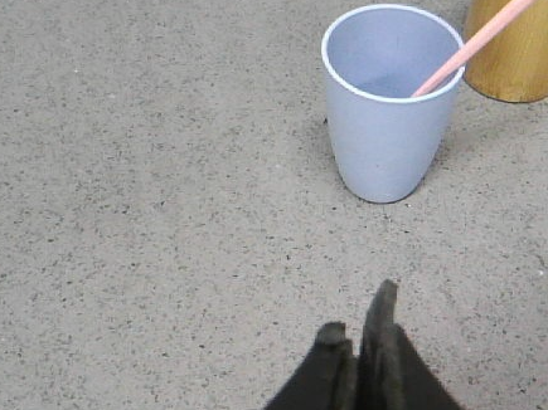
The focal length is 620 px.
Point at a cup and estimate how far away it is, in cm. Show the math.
Location: (382, 49)
Edge pixels: (389, 3), (398, 199)
Span in the image = √((398 − 389)² + (199 − 3)²) = 196 px
True span ≈ 11.8 cm
Distance = focal length × true span / span in the image = 620 × 11.8 / 196 = 37.3 cm
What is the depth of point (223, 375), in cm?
33.4
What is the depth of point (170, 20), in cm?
49.9
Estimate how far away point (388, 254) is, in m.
0.38
